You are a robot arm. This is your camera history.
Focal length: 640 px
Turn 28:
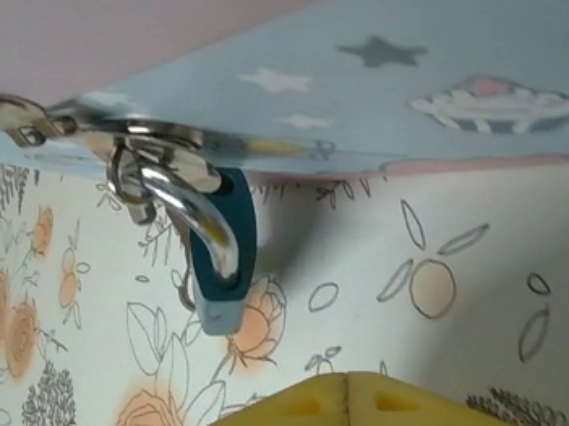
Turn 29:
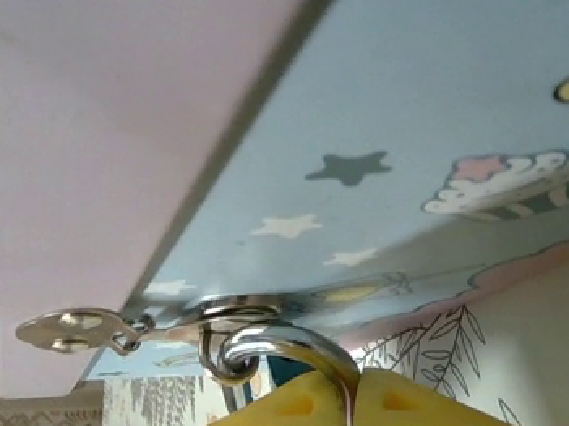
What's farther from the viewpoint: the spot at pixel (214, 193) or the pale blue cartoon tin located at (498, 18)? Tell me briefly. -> The spot at pixel (214, 193) is the more distant one.
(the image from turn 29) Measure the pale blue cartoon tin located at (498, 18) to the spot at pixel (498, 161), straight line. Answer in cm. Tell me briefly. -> Straight line: 2.1 cm.
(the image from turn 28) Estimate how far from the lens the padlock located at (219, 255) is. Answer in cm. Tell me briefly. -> 10.4 cm, roughly.
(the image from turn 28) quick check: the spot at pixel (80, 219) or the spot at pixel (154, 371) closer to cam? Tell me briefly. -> That would be the spot at pixel (154, 371).
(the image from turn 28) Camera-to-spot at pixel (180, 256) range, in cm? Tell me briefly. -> Looks like 16.4 cm.
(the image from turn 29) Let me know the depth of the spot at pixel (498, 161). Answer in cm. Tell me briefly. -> Estimated at 5.8 cm.
